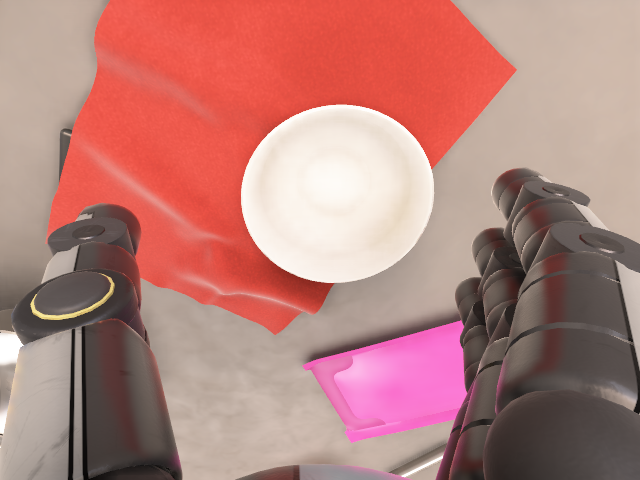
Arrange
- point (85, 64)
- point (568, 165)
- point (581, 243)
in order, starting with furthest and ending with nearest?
1. point (568, 165)
2. point (85, 64)
3. point (581, 243)

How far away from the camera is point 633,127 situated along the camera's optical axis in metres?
0.226

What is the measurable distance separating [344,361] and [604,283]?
0.295 meters

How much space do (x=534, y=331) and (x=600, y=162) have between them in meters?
0.252

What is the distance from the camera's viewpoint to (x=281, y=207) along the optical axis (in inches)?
9.23

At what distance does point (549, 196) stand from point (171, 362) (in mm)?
354

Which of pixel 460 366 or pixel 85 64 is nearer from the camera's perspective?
pixel 85 64

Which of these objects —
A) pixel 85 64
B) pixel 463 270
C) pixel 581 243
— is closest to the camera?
pixel 581 243

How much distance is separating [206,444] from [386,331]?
0.947 feet

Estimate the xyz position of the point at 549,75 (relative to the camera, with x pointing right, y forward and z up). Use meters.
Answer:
(0.146, 0.208, 0.105)

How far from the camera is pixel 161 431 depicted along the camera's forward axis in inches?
2.74

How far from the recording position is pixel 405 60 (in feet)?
0.662

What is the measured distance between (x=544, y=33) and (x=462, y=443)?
0.765 ft

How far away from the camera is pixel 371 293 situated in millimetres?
297

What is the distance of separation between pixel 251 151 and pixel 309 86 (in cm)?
5.8

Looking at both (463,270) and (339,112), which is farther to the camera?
(463,270)

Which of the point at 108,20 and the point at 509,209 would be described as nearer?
the point at 509,209

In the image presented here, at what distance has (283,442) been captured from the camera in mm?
420

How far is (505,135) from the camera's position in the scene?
0.227 m

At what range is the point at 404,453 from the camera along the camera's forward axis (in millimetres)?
439

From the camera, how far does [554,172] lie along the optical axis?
242 mm

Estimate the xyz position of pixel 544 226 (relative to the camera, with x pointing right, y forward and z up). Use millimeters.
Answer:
(68, 100, 4)

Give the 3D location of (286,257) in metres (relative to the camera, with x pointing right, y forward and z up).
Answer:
(-0.023, 0.225, -0.012)
